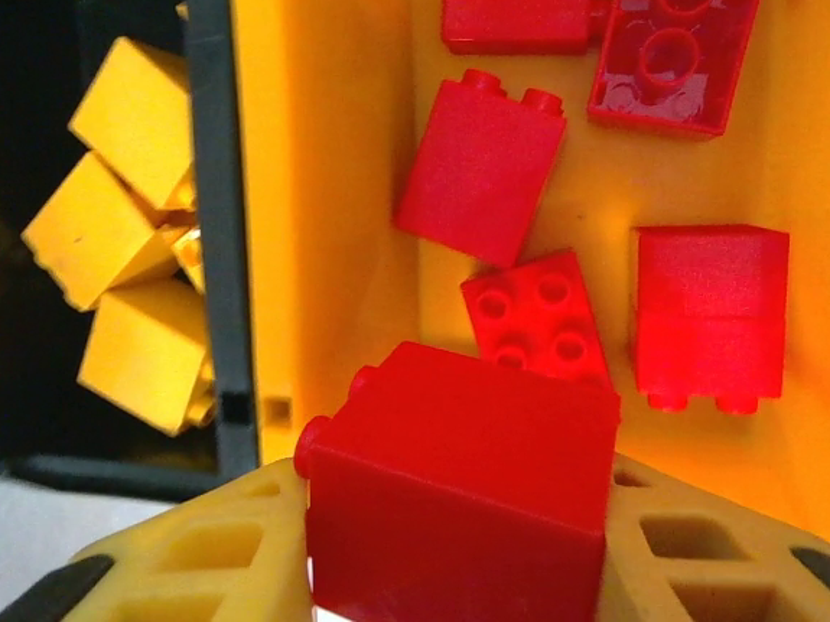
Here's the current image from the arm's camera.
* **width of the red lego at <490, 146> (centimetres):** 3.1
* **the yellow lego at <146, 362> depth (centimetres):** 17.0
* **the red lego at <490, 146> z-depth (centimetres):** 13.4
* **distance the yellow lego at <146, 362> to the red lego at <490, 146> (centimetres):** 12.1
